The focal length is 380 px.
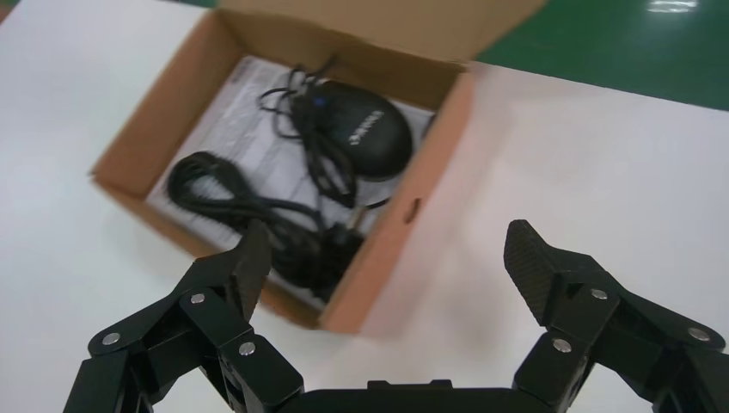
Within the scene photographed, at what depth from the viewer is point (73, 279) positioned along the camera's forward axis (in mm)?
323

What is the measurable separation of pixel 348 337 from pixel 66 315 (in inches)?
9.84

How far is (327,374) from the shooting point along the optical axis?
246 mm

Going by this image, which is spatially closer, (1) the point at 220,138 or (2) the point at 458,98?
(2) the point at 458,98

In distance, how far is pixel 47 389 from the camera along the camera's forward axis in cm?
29.5

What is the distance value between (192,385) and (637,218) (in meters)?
0.310

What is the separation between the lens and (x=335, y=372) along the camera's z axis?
24.5cm

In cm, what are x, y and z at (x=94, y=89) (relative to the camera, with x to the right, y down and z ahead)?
(-29.2, -13.1, 39.9)

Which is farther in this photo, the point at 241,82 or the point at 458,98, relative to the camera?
the point at 241,82

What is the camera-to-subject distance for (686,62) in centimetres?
24.2

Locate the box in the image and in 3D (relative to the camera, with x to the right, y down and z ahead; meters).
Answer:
(404, 233), at (0.025, 0.015, 0.247)

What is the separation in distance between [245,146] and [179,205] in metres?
0.073

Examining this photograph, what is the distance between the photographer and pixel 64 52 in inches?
17.15

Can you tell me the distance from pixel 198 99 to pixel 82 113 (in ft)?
0.504

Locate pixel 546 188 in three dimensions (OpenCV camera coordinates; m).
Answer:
(0.116, -0.014, 0.241)

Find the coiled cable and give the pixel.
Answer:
(258, 215)

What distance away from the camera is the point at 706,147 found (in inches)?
8.75

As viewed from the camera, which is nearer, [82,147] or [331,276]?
[331,276]

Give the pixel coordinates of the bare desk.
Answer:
(585, 156)

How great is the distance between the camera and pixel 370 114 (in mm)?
264
